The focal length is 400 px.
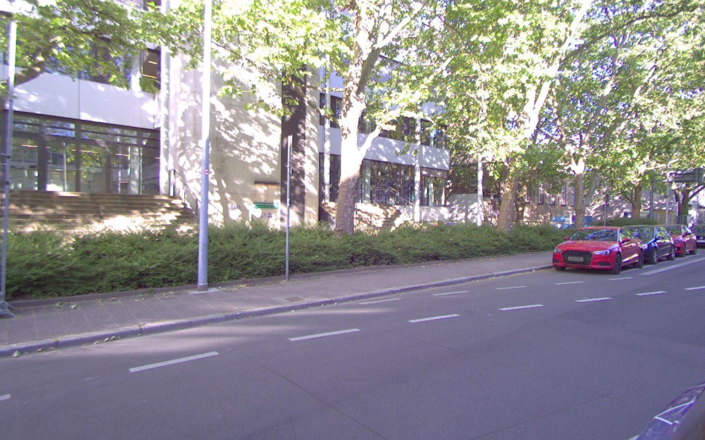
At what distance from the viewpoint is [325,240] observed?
11.1m

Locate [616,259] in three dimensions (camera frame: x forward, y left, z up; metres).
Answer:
(12.10, -7.77, -1.11)

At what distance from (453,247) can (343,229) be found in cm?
461

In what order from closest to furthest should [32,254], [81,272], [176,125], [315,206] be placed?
[32,254]
[81,272]
[176,125]
[315,206]

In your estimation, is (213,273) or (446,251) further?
(446,251)

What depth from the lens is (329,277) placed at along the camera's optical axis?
31.8 feet

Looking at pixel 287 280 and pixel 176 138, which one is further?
pixel 176 138

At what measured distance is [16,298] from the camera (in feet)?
20.6

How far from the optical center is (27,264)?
21.4 ft

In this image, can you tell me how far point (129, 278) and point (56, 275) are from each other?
1.09 metres

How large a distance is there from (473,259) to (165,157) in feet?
40.9

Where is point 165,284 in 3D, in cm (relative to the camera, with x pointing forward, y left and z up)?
(774, 362, -120)

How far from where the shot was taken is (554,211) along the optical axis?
179ft

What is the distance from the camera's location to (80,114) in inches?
682

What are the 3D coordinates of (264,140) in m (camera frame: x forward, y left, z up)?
(17.92, 3.92, 3.44)

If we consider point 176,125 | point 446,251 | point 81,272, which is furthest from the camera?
point 176,125

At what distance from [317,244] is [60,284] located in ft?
18.5

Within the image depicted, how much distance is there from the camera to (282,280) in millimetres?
9175

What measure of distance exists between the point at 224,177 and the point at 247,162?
4.20 feet

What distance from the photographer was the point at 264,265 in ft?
29.8

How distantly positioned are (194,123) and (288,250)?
31.4 ft

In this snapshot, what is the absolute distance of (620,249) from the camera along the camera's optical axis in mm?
12201

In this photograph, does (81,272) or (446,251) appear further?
(446,251)
